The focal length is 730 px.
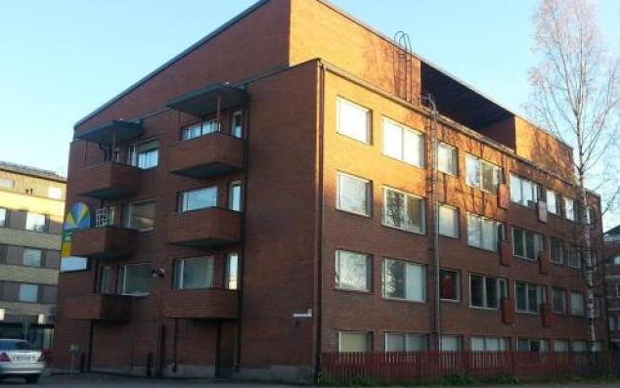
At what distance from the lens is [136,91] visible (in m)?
34.8

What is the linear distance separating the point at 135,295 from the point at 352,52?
45.3 ft

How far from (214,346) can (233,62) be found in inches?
458

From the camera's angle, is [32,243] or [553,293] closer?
[553,293]

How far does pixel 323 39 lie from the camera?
95.5 feet

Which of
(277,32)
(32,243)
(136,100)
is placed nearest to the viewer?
(277,32)

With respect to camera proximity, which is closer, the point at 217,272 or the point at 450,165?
the point at 217,272

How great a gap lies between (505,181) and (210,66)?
1588cm

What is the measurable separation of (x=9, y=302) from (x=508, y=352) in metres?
44.0

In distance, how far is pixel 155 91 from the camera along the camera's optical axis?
3384cm

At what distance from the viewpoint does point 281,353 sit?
24.2 m

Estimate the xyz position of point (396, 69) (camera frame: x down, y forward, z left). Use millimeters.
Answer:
(-5493, 32103, -3827)

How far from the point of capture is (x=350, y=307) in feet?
82.8

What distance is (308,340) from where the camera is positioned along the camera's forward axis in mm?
23544

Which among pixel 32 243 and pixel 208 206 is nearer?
pixel 208 206

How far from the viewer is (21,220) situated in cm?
6150

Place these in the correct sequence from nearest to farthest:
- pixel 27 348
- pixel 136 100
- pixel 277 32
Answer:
pixel 27 348
pixel 277 32
pixel 136 100

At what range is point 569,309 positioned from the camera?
41.6 meters

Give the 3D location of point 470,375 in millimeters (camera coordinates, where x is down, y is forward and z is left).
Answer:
(6803, 27144, -6016)

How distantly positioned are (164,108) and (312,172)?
1033 cm

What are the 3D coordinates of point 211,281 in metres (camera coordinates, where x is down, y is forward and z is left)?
(3.34, 27.51, 3.73)

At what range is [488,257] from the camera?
3407cm

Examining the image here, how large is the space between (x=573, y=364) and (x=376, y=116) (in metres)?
15.3
